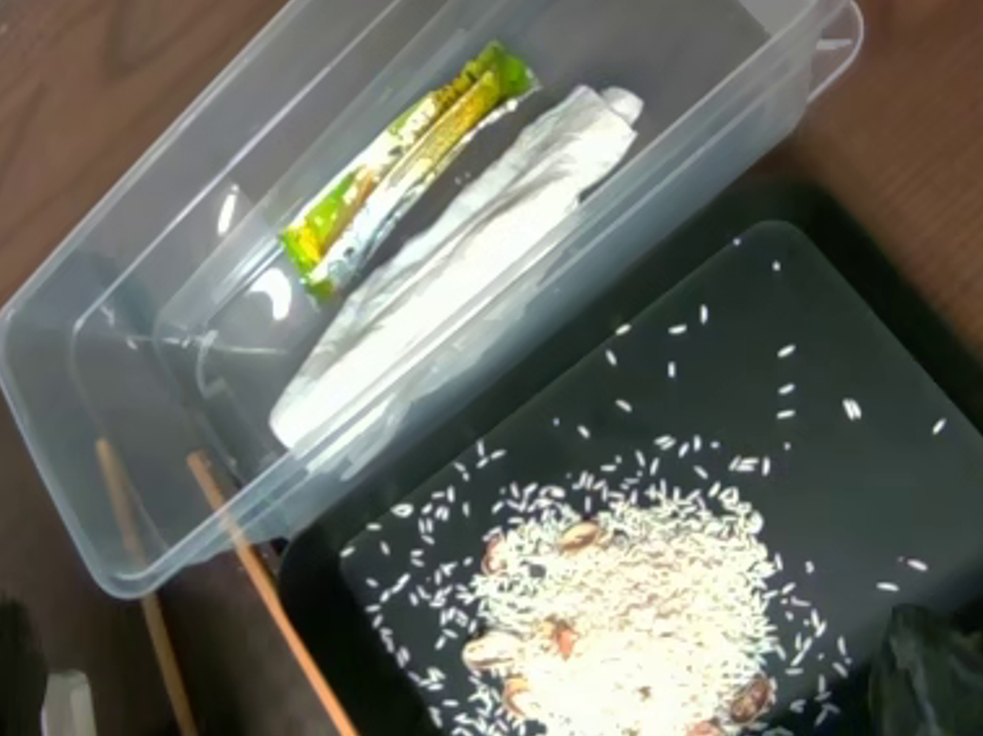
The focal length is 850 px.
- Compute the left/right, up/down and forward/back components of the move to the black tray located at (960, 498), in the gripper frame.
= Right 18.3 centimetres / down 9.6 centimetres / forward 18.3 centimetres
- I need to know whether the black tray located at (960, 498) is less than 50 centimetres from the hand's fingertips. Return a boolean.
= True
